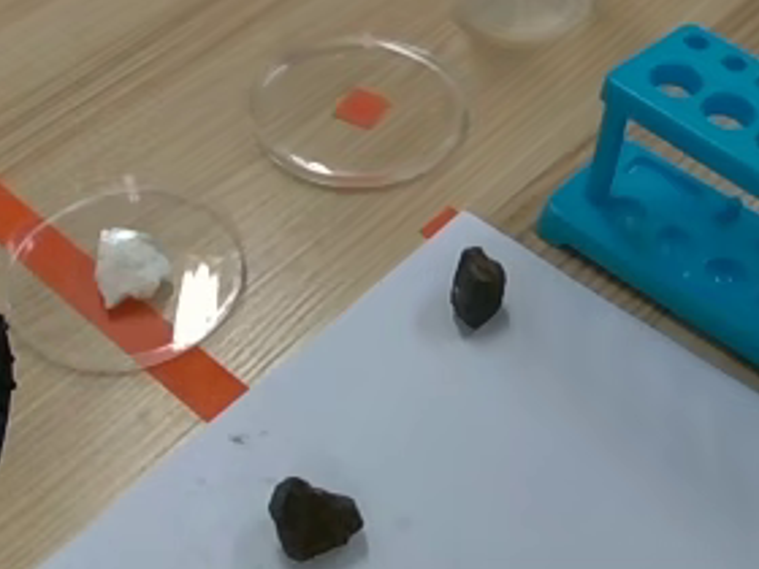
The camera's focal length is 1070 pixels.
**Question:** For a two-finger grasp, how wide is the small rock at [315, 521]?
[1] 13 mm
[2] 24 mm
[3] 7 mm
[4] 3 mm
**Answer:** 2

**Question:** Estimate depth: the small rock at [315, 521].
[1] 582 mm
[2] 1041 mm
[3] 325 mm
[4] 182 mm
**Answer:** 3

